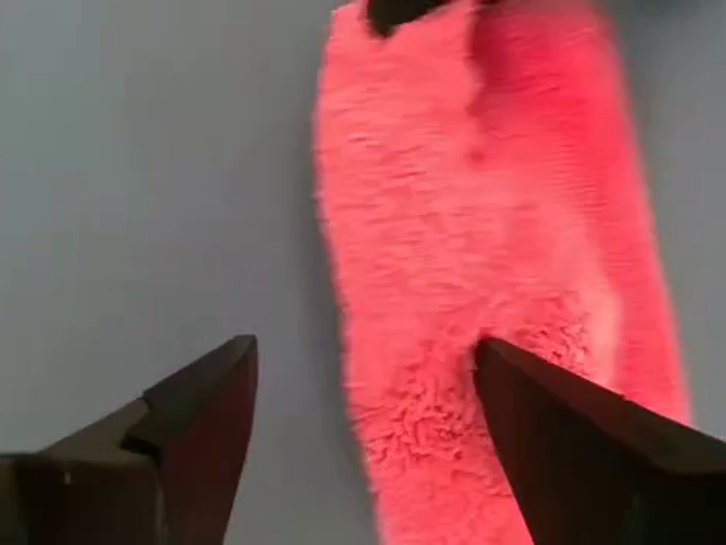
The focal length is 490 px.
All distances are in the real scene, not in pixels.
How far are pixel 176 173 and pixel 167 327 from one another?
49mm

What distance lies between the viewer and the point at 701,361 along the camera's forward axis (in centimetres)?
17.7

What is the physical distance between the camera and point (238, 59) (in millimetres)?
159

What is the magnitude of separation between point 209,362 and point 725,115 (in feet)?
0.673

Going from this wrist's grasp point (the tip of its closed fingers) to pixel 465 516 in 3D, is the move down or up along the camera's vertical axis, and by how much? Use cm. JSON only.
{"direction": "down", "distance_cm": 3.8}

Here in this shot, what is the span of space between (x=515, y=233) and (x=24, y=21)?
165 millimetres

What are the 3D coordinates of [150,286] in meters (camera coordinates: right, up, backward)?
(-0.066, -0.004, -0.147)

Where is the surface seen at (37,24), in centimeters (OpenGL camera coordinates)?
(-10.6, 8.0, -14.8)

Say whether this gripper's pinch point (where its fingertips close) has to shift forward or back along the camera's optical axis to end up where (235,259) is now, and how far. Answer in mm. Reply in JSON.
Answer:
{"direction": "forward", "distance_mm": 43}

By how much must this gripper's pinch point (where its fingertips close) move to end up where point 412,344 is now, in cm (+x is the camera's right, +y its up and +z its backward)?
(1.1, 0.2, -1.0)

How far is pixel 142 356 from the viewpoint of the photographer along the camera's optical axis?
0.472ft

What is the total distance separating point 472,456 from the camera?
0.116 metres

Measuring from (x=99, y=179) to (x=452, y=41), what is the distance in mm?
112

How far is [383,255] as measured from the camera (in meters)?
0.123

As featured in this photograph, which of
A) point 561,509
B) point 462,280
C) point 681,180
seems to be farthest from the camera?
point 681,180

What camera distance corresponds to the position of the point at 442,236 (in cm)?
12.2

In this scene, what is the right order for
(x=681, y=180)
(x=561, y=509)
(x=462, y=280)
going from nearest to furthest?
(x=561, y=509), (x=462, y=280), (x=681, y=180)

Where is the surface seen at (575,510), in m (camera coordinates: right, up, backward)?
(0.031, -0.035, -0.074)

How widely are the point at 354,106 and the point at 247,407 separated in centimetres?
7.8

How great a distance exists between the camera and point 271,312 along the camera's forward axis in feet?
0.501

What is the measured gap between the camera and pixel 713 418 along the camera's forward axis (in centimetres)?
17.6

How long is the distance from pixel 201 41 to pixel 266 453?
13.5 centimetres

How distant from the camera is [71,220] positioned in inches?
5.68

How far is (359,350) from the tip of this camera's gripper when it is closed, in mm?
11

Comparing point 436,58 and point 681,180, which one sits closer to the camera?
point 436,58

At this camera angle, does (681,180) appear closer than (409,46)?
No

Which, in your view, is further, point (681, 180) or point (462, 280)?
point (681, 180)
